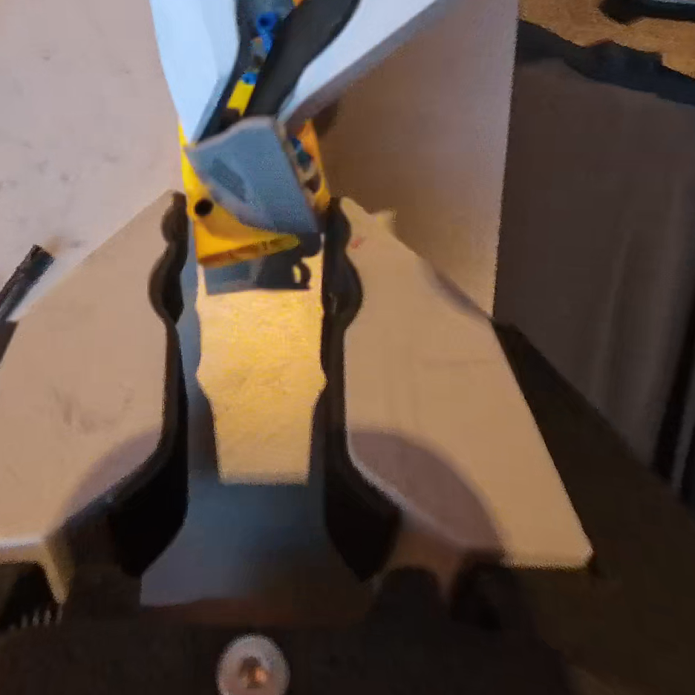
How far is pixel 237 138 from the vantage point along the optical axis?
101 mm

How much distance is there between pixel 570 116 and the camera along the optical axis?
0.26 meters

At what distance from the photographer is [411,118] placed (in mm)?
161

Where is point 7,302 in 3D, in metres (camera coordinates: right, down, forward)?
(-0.085, -0.012, 0.137)

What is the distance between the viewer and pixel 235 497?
145 millimetres

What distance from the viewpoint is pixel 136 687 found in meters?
0.05

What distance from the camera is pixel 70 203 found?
14.5 cm

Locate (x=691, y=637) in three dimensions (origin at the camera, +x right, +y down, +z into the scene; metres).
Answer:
(0.031, 0.026, 0.066)

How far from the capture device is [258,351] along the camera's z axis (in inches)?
5.87

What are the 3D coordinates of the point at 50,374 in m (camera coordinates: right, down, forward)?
(-0.042, 0.003, 0.080)

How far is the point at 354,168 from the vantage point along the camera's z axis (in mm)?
157

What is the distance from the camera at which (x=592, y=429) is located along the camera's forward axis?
85mm
